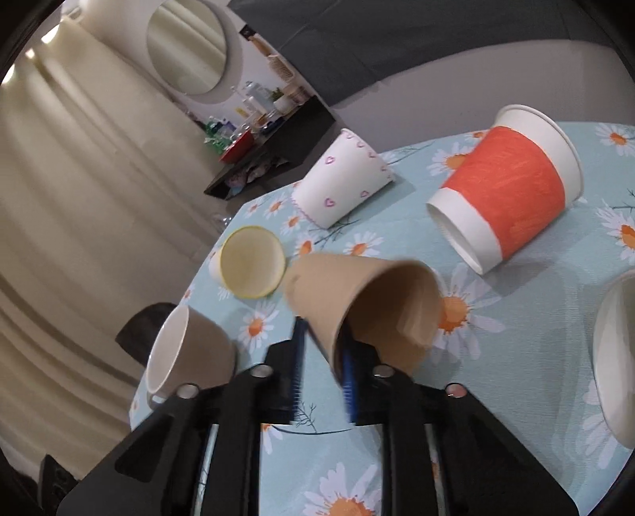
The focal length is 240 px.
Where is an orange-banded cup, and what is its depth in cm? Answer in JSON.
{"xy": [508, 187], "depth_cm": 8.5}
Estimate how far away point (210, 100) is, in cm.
92.3
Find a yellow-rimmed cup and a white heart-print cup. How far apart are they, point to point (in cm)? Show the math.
Yellow-rimmed cup: pixel (250, 268), depth ≈ 24.7 cm
White heart-print cup: pixel (341, 179), depth ≈ 21.0 cm
Gap in the image plane ≈ 12.2 cm
Depth gap = 24.7 − 21.0 = 3.7 cm
Straight-line distance = √(gap in the image plane² + depth gap²) = √(12.2² + 3.7²) = 12.7 cm
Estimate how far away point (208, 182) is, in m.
1.131
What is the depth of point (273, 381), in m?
0.078
